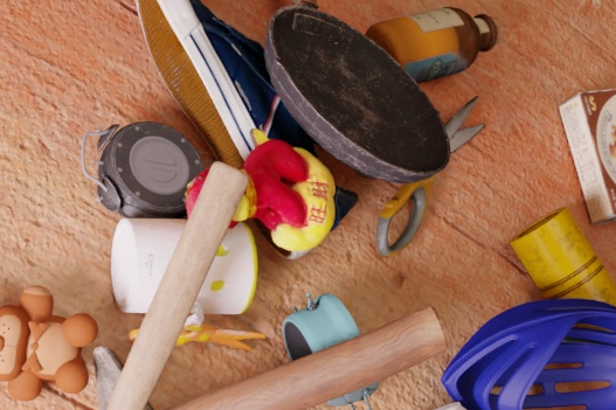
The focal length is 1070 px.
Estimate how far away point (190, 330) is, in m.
0.920
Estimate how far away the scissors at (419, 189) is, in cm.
108.4
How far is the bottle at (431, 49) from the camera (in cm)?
110.4
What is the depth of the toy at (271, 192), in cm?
89.6
